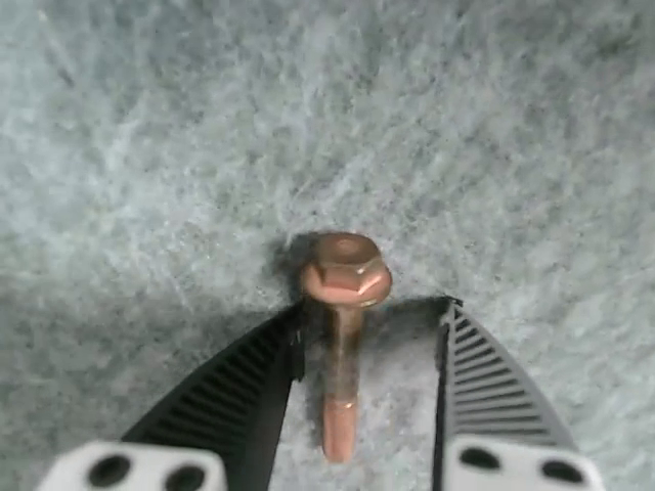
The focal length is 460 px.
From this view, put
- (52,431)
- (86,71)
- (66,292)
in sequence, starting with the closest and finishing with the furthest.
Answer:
(86,71) → (66,292) → (52,431)

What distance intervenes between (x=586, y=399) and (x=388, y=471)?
66 millimetres

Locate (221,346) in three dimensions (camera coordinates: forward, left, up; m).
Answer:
(0.118, 0.027, -0.026)

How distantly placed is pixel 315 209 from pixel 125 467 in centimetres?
5.9

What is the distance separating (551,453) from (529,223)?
0.175ft

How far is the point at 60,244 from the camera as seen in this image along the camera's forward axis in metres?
0.099

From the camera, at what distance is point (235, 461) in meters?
0.079

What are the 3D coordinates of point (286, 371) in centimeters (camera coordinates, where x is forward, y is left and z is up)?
(11.1, 1.0, -3.0)

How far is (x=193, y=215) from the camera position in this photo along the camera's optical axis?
0.325 feet

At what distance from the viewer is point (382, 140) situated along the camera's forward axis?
95 mm

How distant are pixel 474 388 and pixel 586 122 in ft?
0.197

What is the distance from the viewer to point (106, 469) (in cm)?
7.3

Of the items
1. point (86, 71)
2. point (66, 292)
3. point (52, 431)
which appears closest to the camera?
point (86, 71)

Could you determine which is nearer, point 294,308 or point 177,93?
point 177,93

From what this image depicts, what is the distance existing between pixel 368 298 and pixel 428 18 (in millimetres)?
55

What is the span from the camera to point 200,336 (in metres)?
0.115

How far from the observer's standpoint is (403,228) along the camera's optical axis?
106mm

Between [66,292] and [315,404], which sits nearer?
[66,292]

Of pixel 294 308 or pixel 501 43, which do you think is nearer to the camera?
pixel 501 43

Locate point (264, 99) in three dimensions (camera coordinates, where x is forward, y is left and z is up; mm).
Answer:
(89, 12, 28)

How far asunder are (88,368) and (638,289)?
143 millimetres

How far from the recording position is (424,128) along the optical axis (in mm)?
95

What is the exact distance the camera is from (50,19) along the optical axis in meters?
0.079
